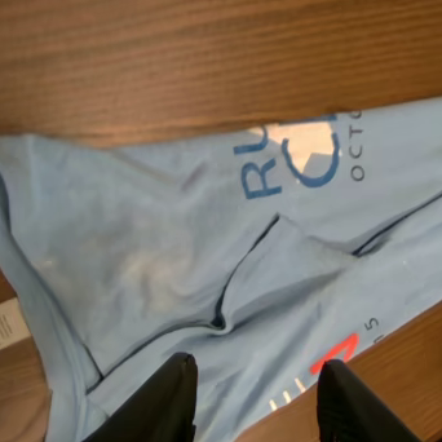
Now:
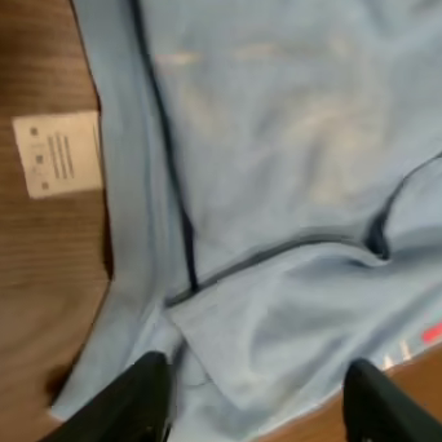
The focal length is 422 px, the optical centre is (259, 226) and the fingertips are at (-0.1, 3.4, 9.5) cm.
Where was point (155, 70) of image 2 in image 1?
[37, 272]
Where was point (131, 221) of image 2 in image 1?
[51, 350]
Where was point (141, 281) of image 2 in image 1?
[68, 382]
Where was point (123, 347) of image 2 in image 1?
[71, 427]
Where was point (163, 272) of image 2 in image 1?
[78, 374]
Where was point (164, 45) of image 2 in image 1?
[37, 259]
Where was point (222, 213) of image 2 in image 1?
[98, 331]
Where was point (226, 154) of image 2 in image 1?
[90, 300]
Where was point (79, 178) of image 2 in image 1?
[16, 334]
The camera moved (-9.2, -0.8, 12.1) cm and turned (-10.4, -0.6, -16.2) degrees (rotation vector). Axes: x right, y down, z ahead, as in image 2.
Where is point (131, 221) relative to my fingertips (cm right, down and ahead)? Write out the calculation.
Match in image 1: (51, 350)
Lens distortion: small
Corrected for the turn = (51, 350) rotated by (10.4, 0.6, 16.2) degrees = (46, 211)
Shift in x = 46 − 131 = -85 px
Pixels from centre = 46 − 259 = -213 px
Depth = (focal length × move right − pixels from centre × move ahead) / shift = (422 × (-9.2) − (-213) × 12.1) / (-85) = (-3882.4 − (-2577.3)) / (-85) = -1305.1 / (-85) = 15.4 cm
Right of the camera = (x − centre x) × depth / focal length = (131 − 259) × 15.4 / 422 = -4.7 cm
Down from the camera = (y − centre y) × depth / focal length = (221 − 226) × 15.4 / 422 = -0.2 cm
Offset = (right, down, depth) − fingertips = (-4.7, -0.2, 15.4) − (-0.1, 3.4, 9.5) = (-4.6, -3.6, 5.9) cm
Would closing now pinch that exact spot? no
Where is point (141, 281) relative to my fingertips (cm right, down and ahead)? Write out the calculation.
Match in image 1: (68, 382)
Lens distortion: small
Corrected for the turn = (68, 382) rotated by (10.4, 0.6, 16.2) degrees = (56, 245)
Shift in x = 56 − 141 = -85 px
Pixels from centre = 56 − 259 = -203 px
Depth = (focal length × move right − pixels from centre × move ahead) / shift = (422 × (-9.2) − (-203) × 12.1) / (-85) = (-3882.4 − (-2456.3)) / (-85) = -1426.1 / (-85) = 16.8 cm
Right of the camera = (x − centre x) × depth / focal length = (141 − 259) × 16.8 / 422 = -4.7 cm
Down from the camera = (y − centre y) × depth / focal length = (281 − 226) × 16.8 / 422 = 2.2 cm
Offset = (right, down, depth) − fingertips = (-4.7, 2.2, 16.8) − (-0.1, 3.4, 9.5) = (-4.6, -1.2, 7.3) cm
Would closing now pinch that exact spot? no
